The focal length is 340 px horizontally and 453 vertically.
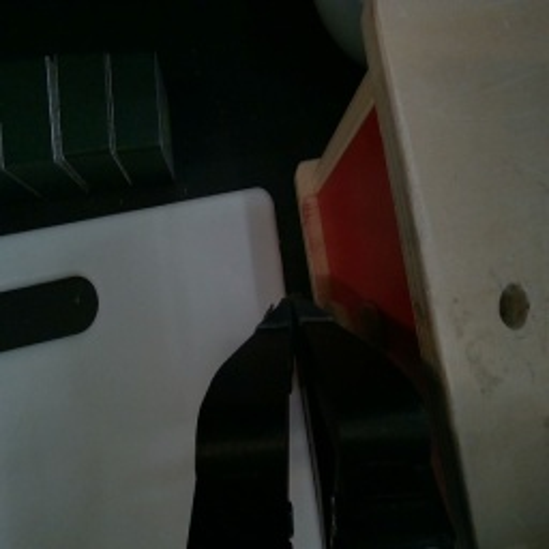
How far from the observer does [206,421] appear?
0.07 metres

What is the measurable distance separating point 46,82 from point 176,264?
3.18 inches

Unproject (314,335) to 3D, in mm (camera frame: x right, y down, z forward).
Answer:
(12, 14, 105)

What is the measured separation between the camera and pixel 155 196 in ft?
0.57

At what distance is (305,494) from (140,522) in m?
0.08

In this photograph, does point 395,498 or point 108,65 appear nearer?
point 395,498

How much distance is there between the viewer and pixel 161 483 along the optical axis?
16.2 cm

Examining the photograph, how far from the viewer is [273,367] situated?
0.09 meters

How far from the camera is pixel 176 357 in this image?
6.63 inches

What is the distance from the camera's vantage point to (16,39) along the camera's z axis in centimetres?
17.5

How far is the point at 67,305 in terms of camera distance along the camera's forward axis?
16.1cm

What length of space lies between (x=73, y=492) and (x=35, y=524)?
18 mm

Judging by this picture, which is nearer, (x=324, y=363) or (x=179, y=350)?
(x=324, y=363)

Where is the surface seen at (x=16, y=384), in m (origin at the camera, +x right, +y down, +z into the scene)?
(-0.120, 0.039, 0.155)

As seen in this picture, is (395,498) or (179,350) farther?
(179,350)

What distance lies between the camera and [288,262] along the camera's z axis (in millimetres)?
184

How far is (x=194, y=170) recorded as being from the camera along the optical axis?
0.592ft

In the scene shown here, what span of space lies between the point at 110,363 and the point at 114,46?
129 millimetres

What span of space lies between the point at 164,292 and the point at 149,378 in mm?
32

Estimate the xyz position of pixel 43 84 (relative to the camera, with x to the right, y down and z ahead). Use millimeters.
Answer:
(-99, -61, 142)

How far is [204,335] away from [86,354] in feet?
0.18
